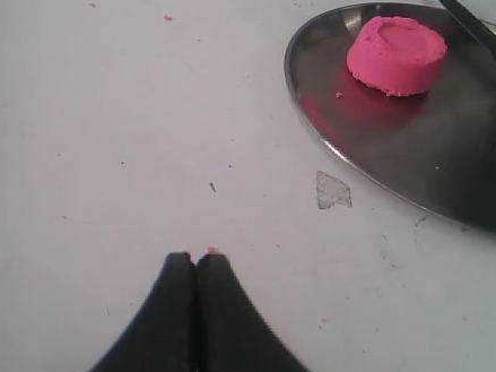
The plate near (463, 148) lies to the gripper's right.
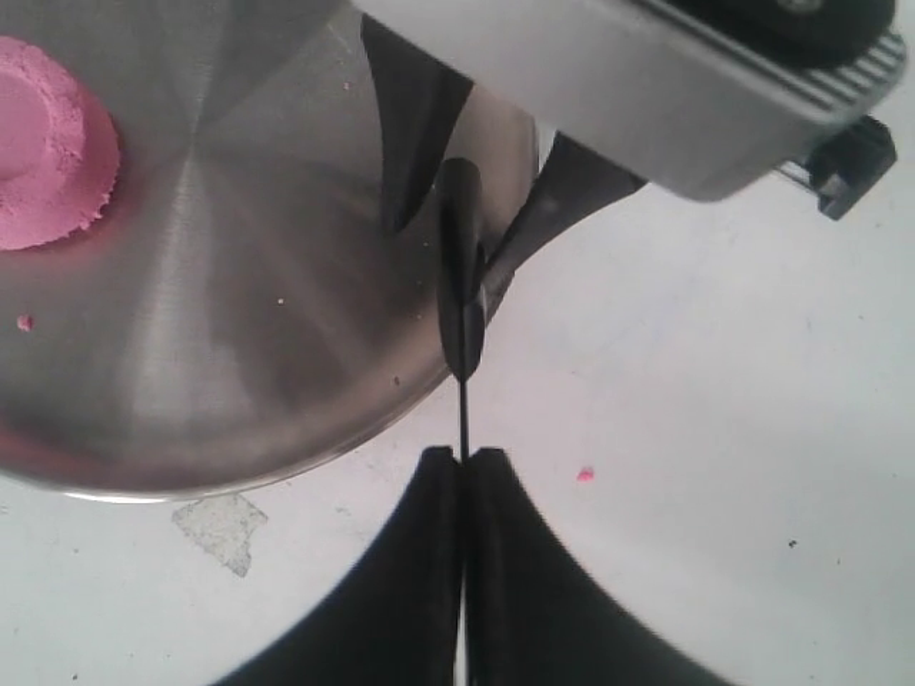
The pink dough lies to the gripper's left.
